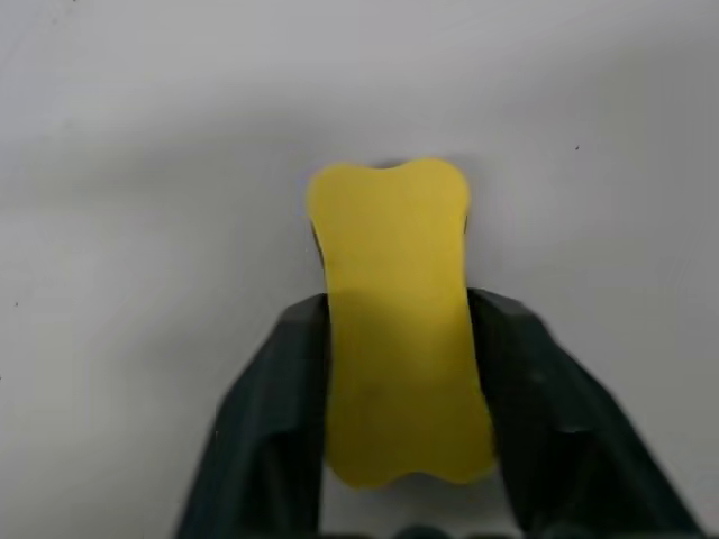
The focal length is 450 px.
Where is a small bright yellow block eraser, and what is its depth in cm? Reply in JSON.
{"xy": [406, 404], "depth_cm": 8.7}
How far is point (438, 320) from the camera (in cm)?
9.0
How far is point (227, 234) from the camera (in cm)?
11.0
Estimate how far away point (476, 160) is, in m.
0.11
